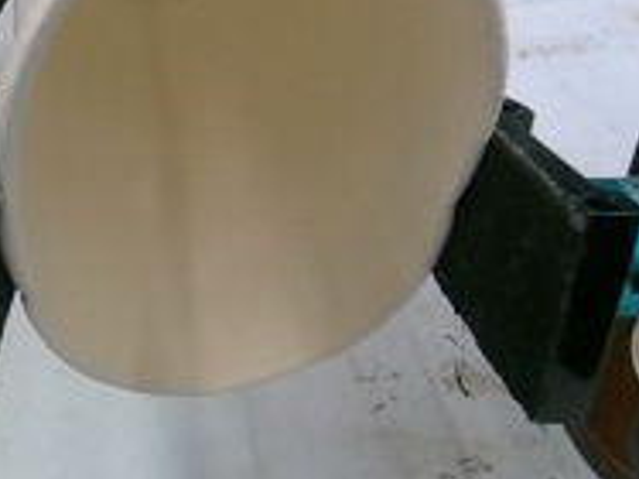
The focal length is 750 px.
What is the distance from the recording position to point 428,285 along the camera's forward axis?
0.928ft

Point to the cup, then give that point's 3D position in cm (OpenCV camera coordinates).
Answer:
(244, 114), at (-1.5, -2.5, 14.7)

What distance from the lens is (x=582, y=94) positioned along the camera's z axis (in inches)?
15.37

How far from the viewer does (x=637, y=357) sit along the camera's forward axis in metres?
0.241

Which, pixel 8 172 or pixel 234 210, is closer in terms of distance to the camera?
pixel 8 172

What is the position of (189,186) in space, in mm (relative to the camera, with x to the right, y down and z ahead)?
(-25, -10, 138)

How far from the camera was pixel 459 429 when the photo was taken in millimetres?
238

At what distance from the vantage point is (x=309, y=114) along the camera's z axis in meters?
0.137

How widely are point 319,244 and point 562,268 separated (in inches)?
1.87

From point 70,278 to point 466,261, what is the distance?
58 millimetres

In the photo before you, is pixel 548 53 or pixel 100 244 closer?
pixel 100 244

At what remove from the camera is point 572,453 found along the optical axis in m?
0.236

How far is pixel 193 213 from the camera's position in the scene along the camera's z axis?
13.5 cm

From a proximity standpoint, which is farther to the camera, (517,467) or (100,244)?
(517,467)

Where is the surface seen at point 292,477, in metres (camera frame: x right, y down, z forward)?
(-0.009, 0.068, 0.221)

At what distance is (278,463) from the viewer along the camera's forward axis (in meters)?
0.224

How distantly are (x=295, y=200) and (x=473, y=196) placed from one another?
3.5cm

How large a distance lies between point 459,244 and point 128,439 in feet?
0.479
